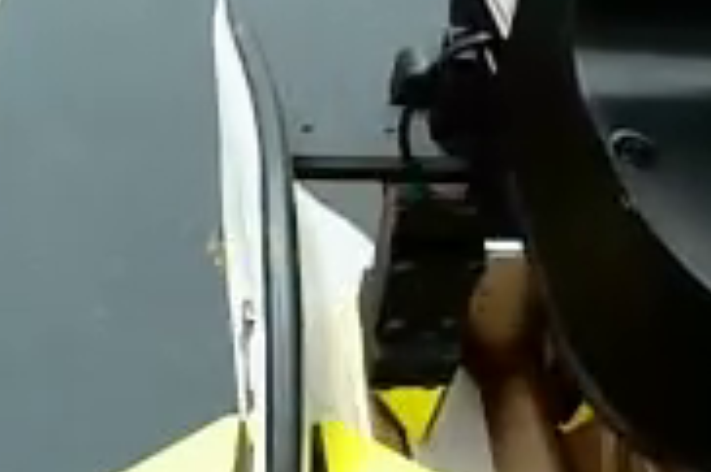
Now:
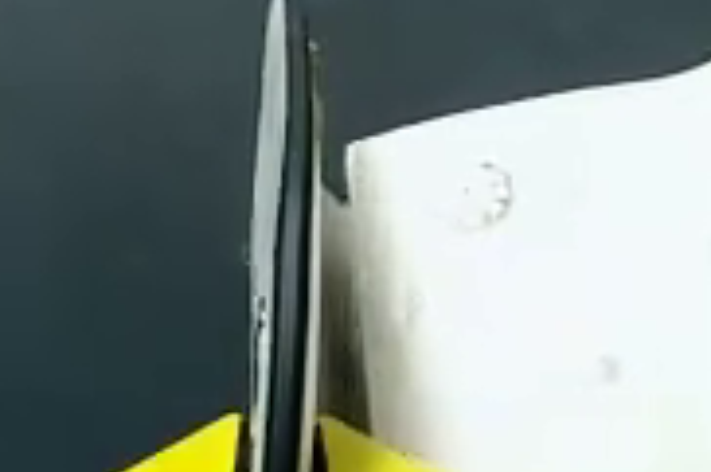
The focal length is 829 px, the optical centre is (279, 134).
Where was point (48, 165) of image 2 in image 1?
[127, 164]
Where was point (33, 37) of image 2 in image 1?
[119, 45]
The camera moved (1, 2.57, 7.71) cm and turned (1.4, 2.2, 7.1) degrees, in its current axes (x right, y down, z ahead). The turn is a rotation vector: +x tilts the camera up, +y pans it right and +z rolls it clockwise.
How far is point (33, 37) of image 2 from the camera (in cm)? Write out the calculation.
Match in image 1: (119, 45)
Lens distortion: too large to triangulate
Depth ≈ 47.1 cm
